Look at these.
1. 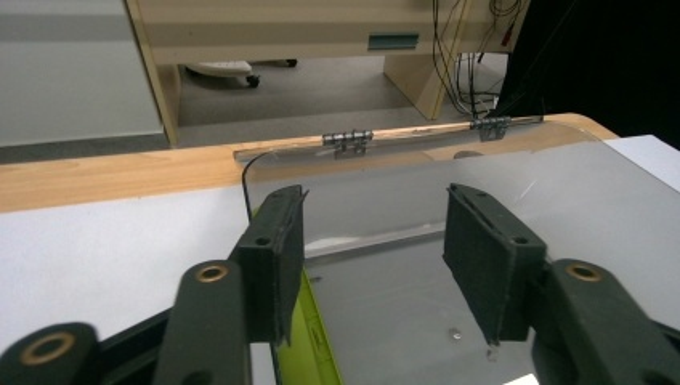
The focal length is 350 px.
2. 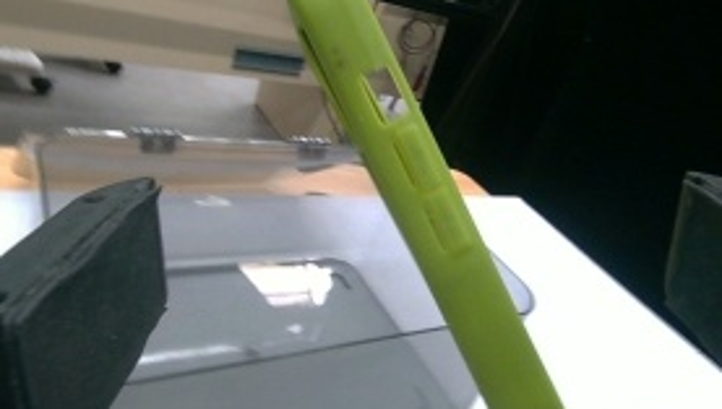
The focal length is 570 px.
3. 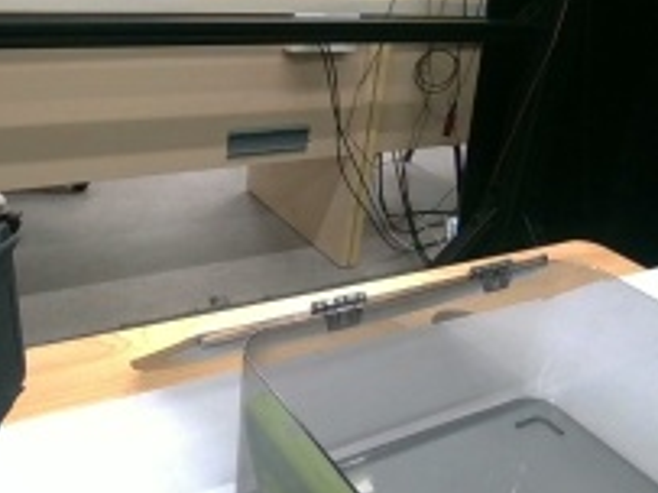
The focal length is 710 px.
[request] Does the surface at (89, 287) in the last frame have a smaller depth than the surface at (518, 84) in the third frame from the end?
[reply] no
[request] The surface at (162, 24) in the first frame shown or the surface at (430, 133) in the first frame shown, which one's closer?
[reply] the surface at (430, 133) in the first frame shown
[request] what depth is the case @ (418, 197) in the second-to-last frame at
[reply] around 4.4 inches
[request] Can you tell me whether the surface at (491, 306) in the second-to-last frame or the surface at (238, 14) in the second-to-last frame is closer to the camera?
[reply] the surface at (491, 306) in the second-to-last frame
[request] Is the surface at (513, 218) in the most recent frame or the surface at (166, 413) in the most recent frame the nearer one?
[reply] the surface at (166, 413) in the most recent frame
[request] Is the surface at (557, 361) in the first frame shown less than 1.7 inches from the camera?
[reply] no
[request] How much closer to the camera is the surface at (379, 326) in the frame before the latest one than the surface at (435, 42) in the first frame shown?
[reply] 40.2 inches
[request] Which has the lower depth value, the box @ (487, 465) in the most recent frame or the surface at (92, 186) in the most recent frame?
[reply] the box @ (487, 465) in the most recent frame
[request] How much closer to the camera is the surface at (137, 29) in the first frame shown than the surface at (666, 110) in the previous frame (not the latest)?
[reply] 7.3 inches
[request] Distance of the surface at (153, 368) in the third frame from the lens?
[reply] around 17.7 inches
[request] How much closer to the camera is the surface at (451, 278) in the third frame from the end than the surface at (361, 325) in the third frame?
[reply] 4.0 inches
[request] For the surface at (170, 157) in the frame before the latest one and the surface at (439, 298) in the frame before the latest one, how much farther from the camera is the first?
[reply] around 8.6 inches
